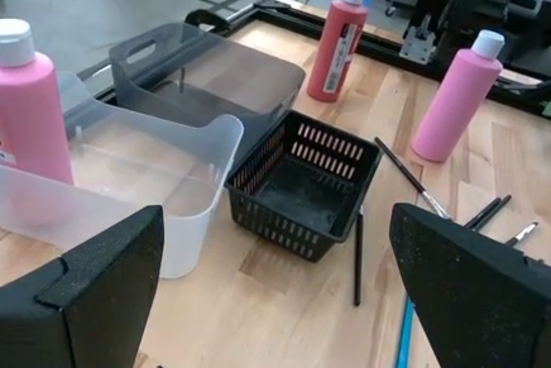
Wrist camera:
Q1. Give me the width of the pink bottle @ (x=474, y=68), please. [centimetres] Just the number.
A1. 4.8

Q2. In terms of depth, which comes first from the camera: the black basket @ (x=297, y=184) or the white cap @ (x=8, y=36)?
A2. white cap

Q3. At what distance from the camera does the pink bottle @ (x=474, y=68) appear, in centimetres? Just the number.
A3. 44.8

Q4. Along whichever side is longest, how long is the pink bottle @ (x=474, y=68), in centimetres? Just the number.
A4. 16.5

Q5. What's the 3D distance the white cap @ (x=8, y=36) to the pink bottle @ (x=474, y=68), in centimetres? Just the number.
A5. 44.7

